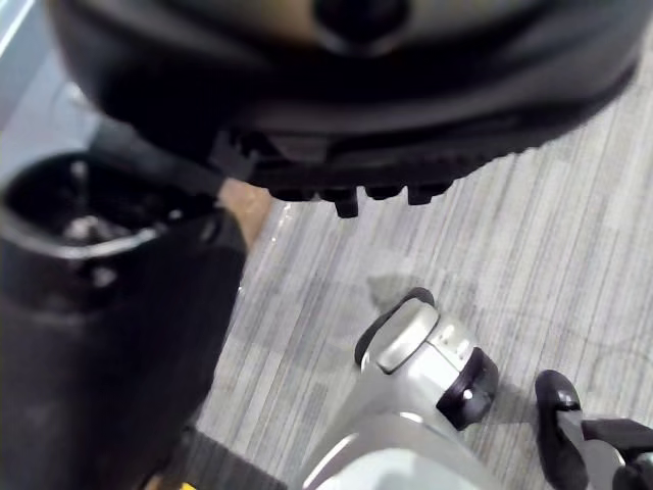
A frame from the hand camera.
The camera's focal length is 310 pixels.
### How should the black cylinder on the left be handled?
Grip it gently around its sides and keep clear of its open top.

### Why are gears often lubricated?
Lubrication reduces friction and wear between the gear teeth.

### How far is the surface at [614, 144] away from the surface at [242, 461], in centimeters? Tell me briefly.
approx 92.3 centimetres

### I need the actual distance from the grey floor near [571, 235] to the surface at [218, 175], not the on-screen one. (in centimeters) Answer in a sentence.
That's roughly 70.4 centimetres.

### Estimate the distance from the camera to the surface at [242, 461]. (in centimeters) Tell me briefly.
Maybe 56.4 centimetres.

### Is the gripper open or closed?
This view doesn't show clearly whether the gripper is open or closed.

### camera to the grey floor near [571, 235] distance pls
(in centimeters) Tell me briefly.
Depth: 58.3 centimetres.

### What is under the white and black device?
A grey striped floor

